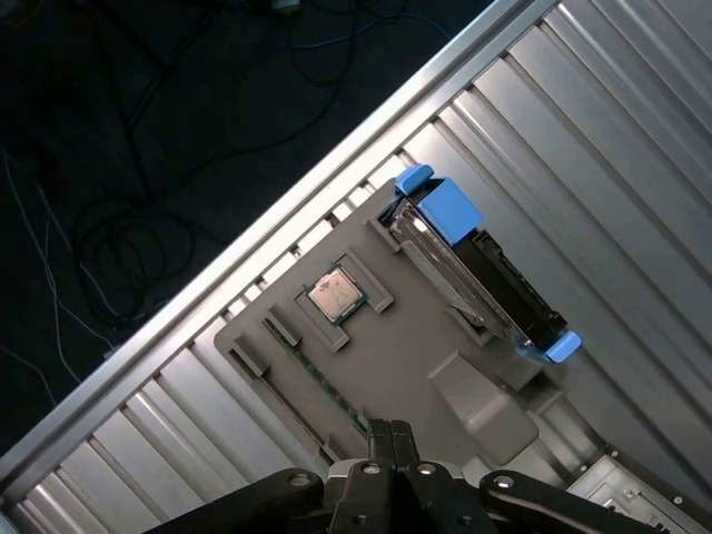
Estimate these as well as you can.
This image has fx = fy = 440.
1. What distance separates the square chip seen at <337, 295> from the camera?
Around 34.7 centimetres.
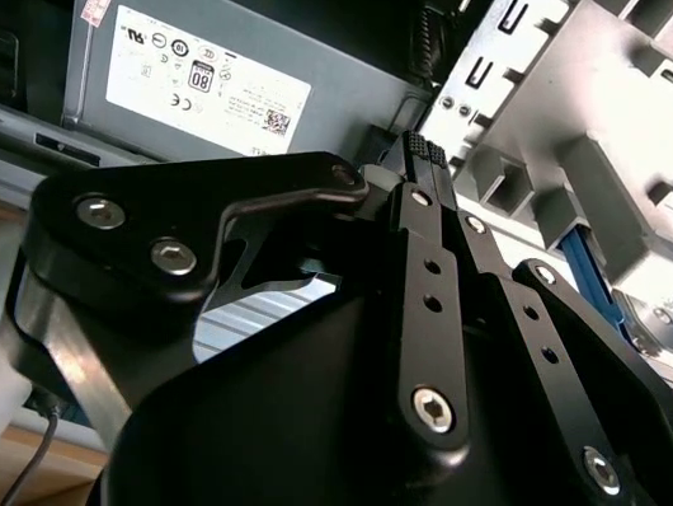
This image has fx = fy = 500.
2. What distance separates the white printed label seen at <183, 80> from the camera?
Around 20.2 centimetres.
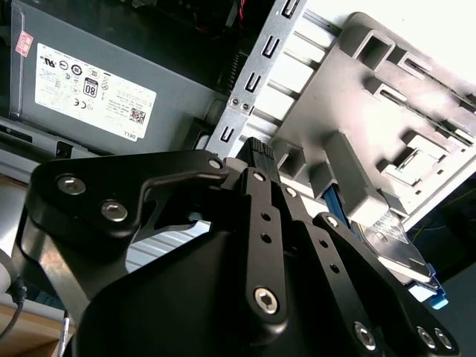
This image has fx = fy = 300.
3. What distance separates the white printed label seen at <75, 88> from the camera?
Around 19.6 centimetres.
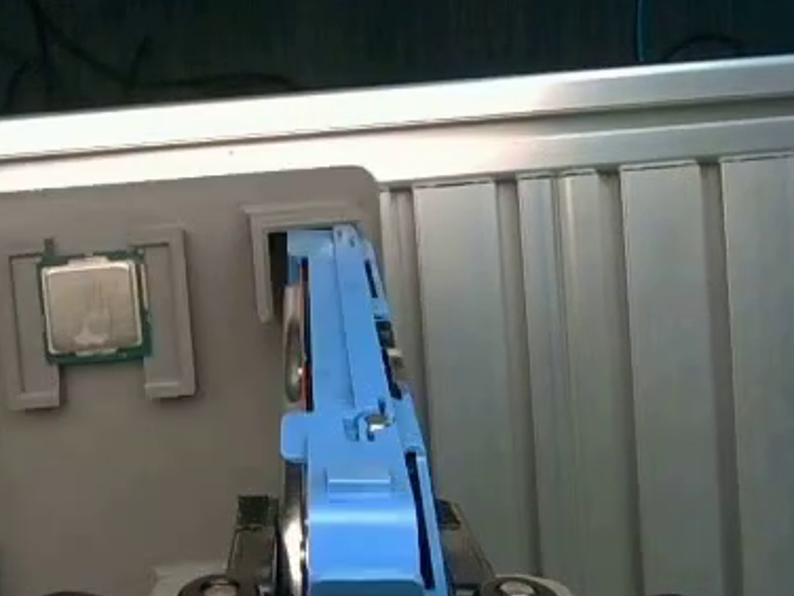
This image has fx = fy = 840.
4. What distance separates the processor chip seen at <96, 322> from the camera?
Around 28.8 centimetres.
